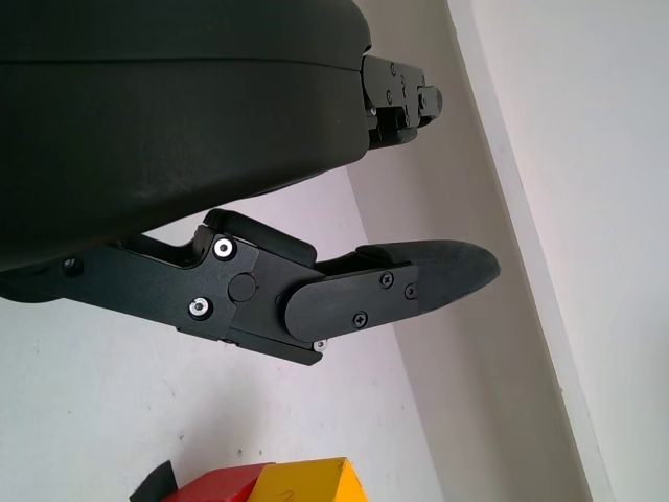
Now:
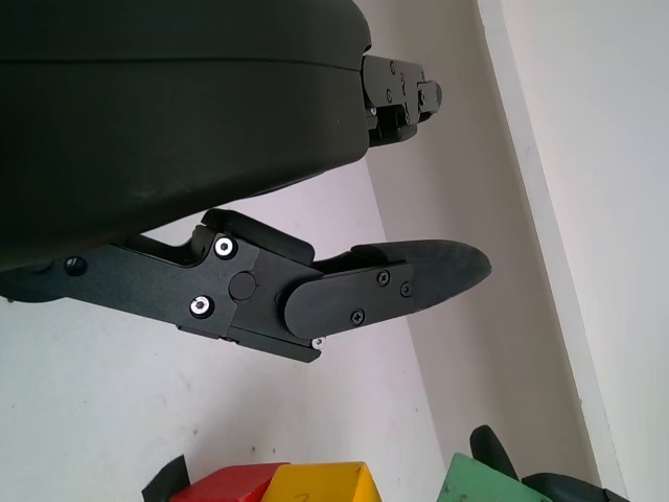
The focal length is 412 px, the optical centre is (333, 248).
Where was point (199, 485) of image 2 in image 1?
[186, 489]
